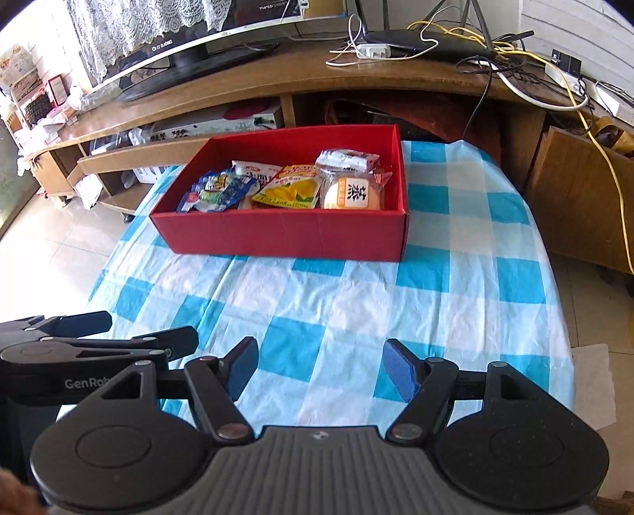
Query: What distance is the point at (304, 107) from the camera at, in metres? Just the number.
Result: 0.438
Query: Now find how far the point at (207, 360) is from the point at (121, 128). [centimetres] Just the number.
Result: 59.6
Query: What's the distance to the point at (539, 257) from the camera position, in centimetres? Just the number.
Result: 26.8
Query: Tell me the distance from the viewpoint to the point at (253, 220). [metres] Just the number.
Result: 0.281
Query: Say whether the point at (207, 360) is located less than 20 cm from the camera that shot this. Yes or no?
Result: yes
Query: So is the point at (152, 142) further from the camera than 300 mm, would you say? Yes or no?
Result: yes
